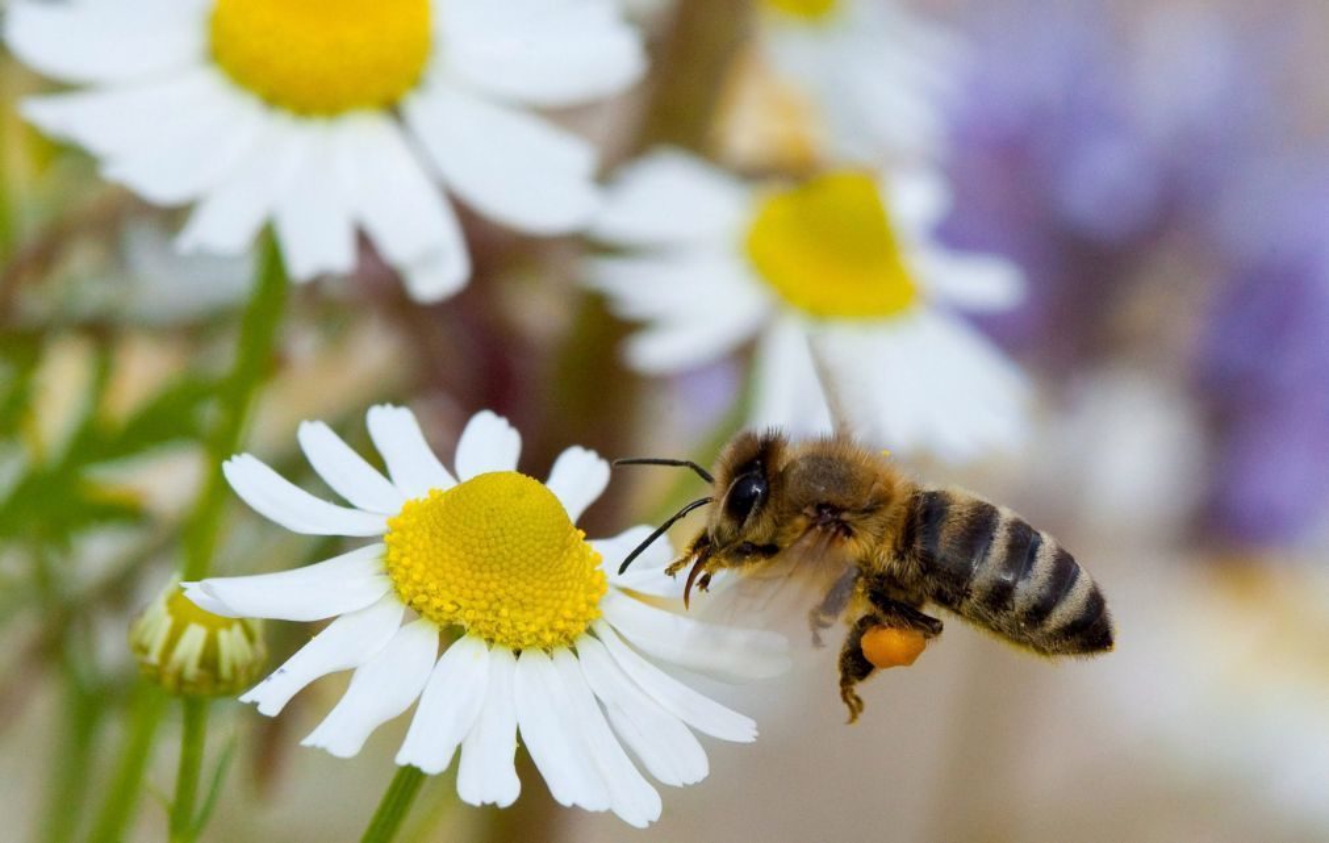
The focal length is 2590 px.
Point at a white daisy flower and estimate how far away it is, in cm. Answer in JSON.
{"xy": [488, 620], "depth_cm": 6.8}
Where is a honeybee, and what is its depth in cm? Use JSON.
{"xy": [881, 555], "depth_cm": 8.2}
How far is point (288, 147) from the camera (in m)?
0.08
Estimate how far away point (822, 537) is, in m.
0.08
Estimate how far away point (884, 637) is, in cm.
8.0
